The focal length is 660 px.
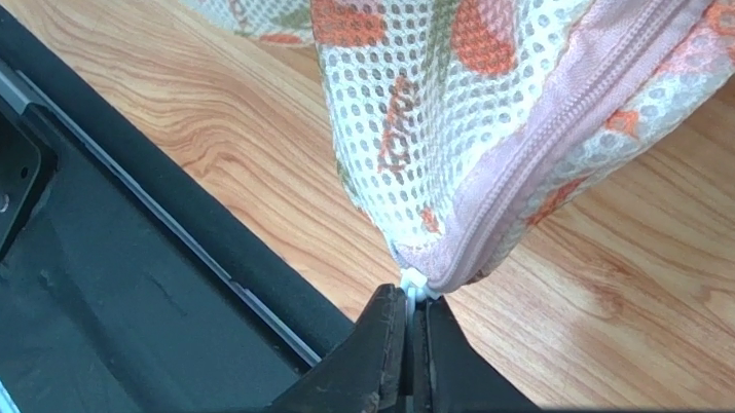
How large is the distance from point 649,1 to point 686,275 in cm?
10.0

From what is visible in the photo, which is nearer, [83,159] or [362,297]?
[362,297]

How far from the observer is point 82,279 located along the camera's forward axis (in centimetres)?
32.2

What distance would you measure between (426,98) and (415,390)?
0.07 m

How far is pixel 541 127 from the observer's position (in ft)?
0.37

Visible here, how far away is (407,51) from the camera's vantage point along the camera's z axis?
14.2 cm

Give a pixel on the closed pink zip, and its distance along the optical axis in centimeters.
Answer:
[609, 59], 10.7 centimeters

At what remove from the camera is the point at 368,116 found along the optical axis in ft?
0.46

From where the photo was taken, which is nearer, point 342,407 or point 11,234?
point 342,407

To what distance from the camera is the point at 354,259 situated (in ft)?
0.79

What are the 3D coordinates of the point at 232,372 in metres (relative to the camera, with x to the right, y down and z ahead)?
(-0.052, 0.065, 0.261)

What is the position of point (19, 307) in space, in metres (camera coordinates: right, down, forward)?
(-0.174, 0.051, 0.343)

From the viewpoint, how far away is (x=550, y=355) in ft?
0.64

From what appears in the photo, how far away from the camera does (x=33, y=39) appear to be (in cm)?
39.7

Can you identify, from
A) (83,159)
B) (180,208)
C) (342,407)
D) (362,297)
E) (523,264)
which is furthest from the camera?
(83,159)

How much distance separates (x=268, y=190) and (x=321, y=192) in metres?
0.03

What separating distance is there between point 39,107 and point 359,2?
29.1 centimetres

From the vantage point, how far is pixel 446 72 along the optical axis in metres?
0.13
